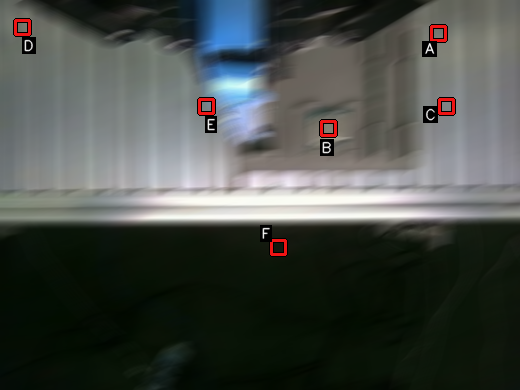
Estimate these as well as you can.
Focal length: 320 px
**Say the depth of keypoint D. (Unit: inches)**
The depth is 15.4 in.

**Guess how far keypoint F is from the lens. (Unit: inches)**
47.9 in or so.

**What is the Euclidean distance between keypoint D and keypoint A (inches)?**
Just about 19.8 in.

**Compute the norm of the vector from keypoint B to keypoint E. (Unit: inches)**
Roughly 5.7 in in a straight line.

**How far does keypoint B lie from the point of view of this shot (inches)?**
14.1 in.

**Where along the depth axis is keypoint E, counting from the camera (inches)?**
15.1 in, roughly.

